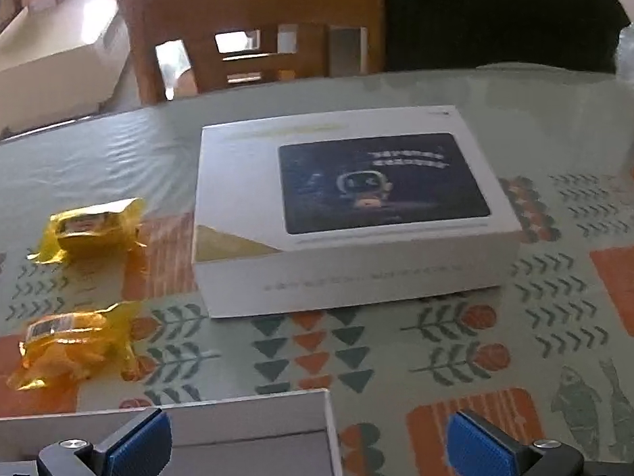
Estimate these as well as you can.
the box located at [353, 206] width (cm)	24.9
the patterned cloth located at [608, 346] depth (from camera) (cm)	37.3
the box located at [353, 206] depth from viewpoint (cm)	38.1
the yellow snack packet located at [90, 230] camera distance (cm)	44.0
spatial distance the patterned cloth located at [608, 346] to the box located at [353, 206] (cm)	24.8
